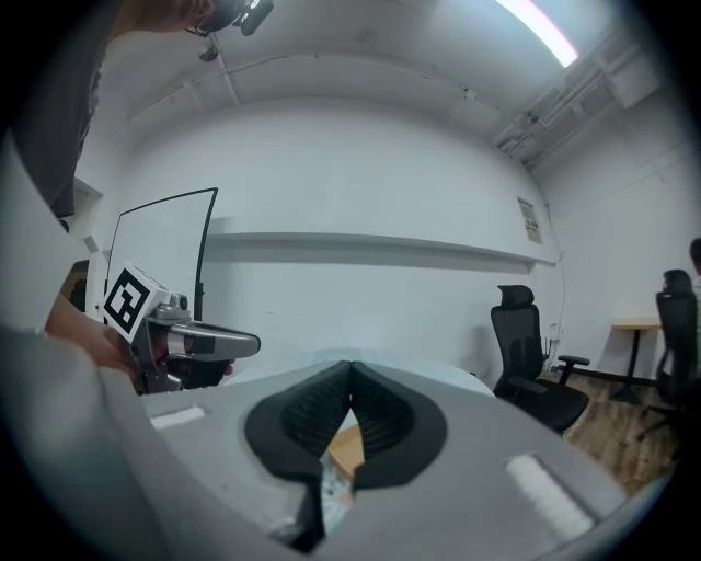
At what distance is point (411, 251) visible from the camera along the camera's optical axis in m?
1.239

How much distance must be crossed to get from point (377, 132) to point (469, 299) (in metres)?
1.710

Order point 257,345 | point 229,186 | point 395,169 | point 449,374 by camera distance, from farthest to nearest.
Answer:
point 395,169
point 229,186
point 449,374
point 257,345

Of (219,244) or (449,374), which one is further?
(219,244)

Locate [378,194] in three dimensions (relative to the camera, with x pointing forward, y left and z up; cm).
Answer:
(109.0, -19.4, 60.6)

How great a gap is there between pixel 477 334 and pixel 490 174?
174.4 centimetres

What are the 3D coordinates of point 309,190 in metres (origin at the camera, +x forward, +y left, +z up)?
(1.028, 0.283, 0.610)

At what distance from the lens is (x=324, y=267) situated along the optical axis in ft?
3.724

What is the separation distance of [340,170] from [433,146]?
40.97 inches

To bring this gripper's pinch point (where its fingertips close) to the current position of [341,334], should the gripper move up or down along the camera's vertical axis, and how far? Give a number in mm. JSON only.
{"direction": "down", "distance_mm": 322}

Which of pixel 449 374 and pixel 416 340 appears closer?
pixel 449 374

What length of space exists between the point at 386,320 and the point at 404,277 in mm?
346

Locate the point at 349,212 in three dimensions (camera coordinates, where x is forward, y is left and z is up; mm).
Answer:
(1041, 7, 446)

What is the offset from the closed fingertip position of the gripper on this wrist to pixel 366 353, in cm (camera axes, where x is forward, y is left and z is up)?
(87.8, -10.3, -40.9)

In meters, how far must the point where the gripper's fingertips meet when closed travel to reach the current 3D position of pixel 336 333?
1.037

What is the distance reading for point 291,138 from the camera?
1075mm

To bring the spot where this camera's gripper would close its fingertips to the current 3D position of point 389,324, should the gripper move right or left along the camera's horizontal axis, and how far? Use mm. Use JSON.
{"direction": "right", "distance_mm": 281}

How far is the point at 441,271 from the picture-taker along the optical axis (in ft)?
4.126

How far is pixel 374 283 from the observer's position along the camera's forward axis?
1168 millimetres

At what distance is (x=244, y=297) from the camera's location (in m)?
1.035

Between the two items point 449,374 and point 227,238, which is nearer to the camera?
point 449,374

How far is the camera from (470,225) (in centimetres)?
118.1

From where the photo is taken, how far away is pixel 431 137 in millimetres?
1286

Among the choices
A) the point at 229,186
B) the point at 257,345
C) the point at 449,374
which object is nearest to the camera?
the point at 257,345

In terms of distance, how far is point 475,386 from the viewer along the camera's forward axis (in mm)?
475

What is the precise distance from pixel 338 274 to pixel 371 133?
1296 millimetres

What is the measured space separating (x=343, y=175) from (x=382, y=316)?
1047 mm
